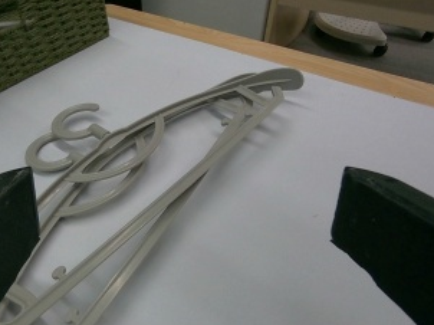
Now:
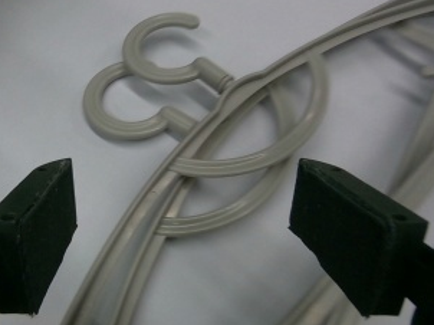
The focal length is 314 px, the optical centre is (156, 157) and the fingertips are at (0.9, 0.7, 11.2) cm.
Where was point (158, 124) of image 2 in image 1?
[67, 161]
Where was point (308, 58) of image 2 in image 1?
[155, 119]
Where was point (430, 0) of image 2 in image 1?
[230, 85]
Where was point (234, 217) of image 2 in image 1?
[105, 200]
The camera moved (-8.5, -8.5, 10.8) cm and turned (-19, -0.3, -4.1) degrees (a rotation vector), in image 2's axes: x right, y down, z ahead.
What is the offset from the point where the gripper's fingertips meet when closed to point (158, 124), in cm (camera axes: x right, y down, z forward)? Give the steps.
In image 1: (67, 161)
Lens distortion: small
Corrected for the turn = (67, 161) rotated by (19, 0.3, 4.1) degrees = (68, 47)
Shift in x = 68 - 158 = -90 px
Pixels from centre = 68 - 156 = -88 px
Depth = (focal length * move right - pixels from centre * move ahead) / shift = (314 * (-8.5) - (-88) * 10.8) / (-90) = (-2669 - (-950.4)) / (-90) = -1718.6 / (-90) = 19.1 cm
Right of the camera = (x - centre x) * depth / focal length = (158 - 156) * 19.1 / 314 = 0.1 cm
Down from the camera = (y - centre y) * depth / focal length = (124 - 157) * 19.1 / 314 = -2.0 cm
Offset = (right, down, depth) - fingertips = (0.1, -2.0, 19.1) - (0.9, 0.7, 11.2) = (-0.8, -2.7, 7.9) cm
Between the fingers? no
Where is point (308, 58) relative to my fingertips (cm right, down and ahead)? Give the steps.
In image 1: (155, 119)
Lens distortion: small
Corrected for the turn = (155, 119) rotated by (19, 0.3, 4.1) degrees = (164, 5)
Shift in x = 164 - 308 = -144 px
Pixels from centre = 164 - 156 = 8 px
Depth = (focal length * move right - pixels from centre * move ahead) / shift = (314 * (-8.5) - 8 * 10.8) / (-144) = (-2669 - 86.4) / (-144) = -2755.4 / (-144) = 19.1 cm
Right of the camera = (x - centre x) * depth / focal length = (308 - 156) * 19.1 / 314 = 9.2 cm
Down from the camera = (y - centre y) * depth / focal length = (58 - 157) * 19.1 / 314 = -6.0 cm
Offset = (right, down, depth) - fingertips = (9.2, -6.0, 19.1) - (0.9, 0.7, 11.2) = (8.3, -6.7, 7.9) cm
Between the fingers? no
